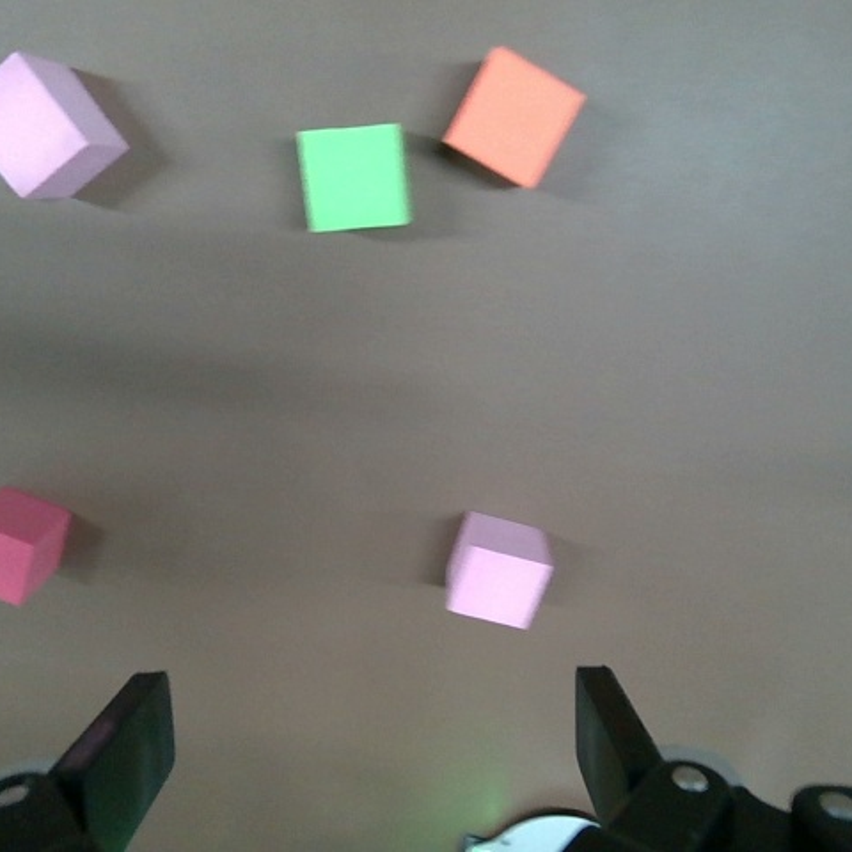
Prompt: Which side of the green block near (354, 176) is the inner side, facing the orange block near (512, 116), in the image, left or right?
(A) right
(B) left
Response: A

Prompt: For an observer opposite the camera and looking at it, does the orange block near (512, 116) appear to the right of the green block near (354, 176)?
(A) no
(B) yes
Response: A

